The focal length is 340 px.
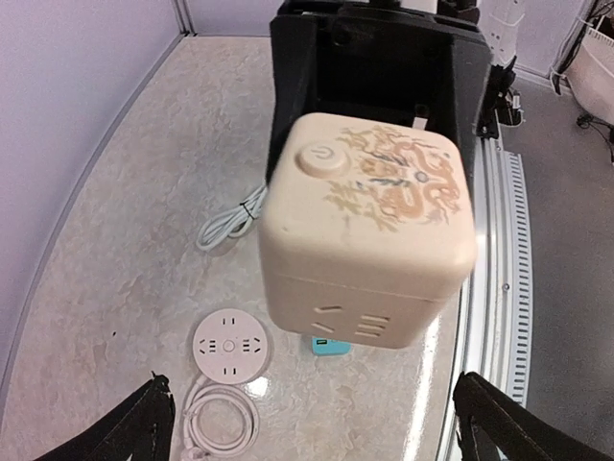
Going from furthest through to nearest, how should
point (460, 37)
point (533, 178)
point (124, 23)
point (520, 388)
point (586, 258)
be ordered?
point (124, 23), point (533, 178), point (586, 258), point (520, 388), point (460, 37)

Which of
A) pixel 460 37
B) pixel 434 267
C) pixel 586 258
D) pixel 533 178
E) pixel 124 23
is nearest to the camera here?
pixel 434 267

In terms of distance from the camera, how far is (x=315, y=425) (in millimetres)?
391

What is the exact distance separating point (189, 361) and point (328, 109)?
0.403 meters

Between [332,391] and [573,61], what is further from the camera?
[573,61]

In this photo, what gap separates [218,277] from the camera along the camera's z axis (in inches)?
19.08

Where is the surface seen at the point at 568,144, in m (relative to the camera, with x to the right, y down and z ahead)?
(0.578, -0.192, 0.581)

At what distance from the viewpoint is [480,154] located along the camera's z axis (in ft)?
1.868

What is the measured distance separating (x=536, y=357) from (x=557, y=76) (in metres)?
0.711

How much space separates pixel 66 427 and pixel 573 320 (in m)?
0.834

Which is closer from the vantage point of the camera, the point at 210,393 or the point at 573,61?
the point at 210,393

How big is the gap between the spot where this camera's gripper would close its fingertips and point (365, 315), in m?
0.031

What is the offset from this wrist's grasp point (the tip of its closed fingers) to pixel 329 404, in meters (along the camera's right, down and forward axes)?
(0.027, 0.175, 0.308)

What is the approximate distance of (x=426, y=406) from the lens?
1.292 feet

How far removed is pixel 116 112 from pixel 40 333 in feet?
1.647

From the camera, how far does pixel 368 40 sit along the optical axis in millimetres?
129

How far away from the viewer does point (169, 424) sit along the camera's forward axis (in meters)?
0.091

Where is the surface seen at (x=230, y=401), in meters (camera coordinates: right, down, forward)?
(-0.103, 0.227, 0.405)

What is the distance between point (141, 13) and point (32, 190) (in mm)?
486

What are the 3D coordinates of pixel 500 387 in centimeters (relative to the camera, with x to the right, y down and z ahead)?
(27.3, 22.2, 39.3)

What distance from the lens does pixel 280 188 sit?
3.25 inches

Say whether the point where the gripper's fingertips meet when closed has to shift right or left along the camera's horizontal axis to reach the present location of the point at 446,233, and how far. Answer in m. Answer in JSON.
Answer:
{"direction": "right", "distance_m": 0.032}

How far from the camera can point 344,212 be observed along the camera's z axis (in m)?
0.079

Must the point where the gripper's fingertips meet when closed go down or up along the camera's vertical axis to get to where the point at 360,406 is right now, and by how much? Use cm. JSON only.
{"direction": "down", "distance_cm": 17.8}

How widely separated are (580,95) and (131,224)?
1055 millimetres

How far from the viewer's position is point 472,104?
0.351 ft
